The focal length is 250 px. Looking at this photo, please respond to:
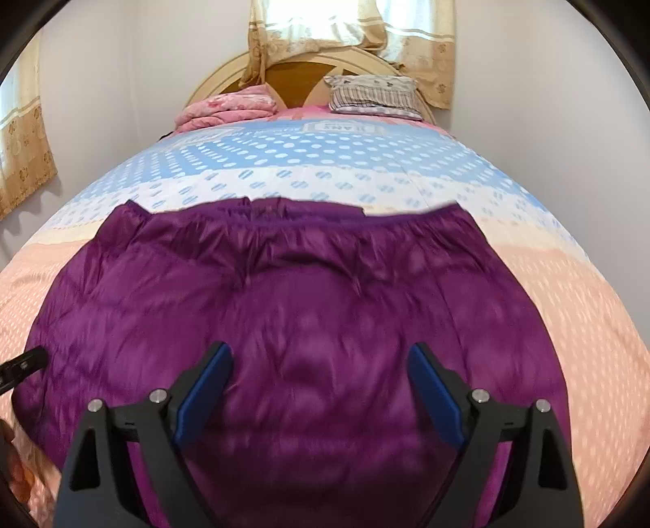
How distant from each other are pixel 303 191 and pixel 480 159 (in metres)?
0.638

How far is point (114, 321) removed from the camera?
124mm

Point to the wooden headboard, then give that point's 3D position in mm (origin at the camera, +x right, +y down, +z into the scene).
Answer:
(293, 77), at (-157, -1313, 1244)

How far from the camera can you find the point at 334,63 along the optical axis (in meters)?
1.155

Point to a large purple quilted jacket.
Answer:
(317, 300)

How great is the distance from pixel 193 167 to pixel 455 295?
588 millimetres

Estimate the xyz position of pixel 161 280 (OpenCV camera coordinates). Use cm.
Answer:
(-11.4, 0.2, 15.8)

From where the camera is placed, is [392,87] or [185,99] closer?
[392,87]

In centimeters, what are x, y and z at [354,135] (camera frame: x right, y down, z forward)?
(11.3, -43.5, 66.9)

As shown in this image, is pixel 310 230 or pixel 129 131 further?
pixel 129 131

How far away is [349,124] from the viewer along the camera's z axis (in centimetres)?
87.3

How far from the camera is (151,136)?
1557 millimetres

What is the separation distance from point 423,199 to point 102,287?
420mm

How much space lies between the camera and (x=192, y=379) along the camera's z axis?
0.078 metres

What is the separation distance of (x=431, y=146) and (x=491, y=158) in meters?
1.355

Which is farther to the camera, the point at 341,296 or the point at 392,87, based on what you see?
the point at 392,87

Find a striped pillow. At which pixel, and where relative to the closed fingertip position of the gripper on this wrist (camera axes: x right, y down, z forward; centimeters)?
[374,95], offset (32.9, -108.6, 100.0)

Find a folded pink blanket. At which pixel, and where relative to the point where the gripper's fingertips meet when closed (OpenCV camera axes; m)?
(228, 108), offset (-0.476, -0.940, 0.917)

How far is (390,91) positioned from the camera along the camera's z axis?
1127mm

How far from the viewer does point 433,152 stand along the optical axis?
58.2 centimetres

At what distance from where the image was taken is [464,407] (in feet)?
0.204
